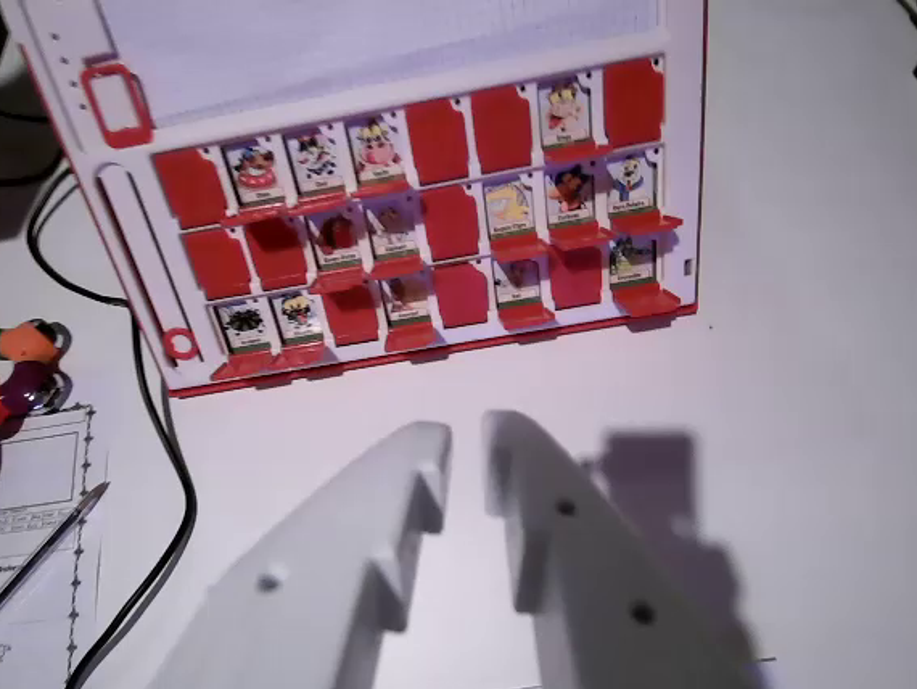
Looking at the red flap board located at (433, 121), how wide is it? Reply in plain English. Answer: The red flap board located at (433, 121) has a width of 2.8 cm.
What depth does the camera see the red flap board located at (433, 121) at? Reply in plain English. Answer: The range from the camera to the red flap board located at (433, 121) is 27.2 cm.
